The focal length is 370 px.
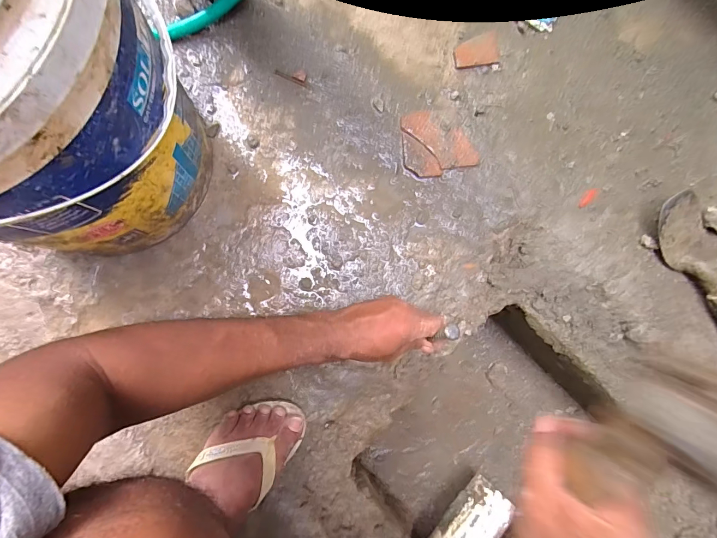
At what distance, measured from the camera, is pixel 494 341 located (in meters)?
0.801

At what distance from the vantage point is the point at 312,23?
55.6 cm

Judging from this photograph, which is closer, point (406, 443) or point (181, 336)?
point (181, 336)

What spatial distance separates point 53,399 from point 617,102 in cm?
77.9

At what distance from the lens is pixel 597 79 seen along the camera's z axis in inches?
23.26

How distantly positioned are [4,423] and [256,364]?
18.9cm

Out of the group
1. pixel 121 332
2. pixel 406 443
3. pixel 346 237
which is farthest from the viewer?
pixel 406 443

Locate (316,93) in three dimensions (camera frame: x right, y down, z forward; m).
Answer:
(-0.062, -0.263, 0.552)

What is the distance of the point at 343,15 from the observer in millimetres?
562

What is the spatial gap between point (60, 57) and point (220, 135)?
13.59 inches

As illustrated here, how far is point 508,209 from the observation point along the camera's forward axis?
572 millimetres

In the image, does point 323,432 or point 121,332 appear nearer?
point 121,332

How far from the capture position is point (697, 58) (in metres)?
0.608

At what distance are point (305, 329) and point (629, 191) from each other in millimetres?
556

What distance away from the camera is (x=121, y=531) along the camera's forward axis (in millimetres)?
146

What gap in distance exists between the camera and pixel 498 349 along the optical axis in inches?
31.49

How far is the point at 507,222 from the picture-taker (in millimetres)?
571

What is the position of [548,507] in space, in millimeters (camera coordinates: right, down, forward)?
(131, 164, 254)

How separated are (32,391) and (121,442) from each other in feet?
1.160

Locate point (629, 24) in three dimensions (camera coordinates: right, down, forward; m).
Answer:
(0.440, -0.397, 0.599)

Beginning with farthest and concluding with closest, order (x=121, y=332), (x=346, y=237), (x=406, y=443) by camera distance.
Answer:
1. (x=406, y=443)
2. (x=346, y=237)
3. (x=121, y=332)

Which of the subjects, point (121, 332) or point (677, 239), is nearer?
point (121, 332)

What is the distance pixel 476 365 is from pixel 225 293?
0.549 meters
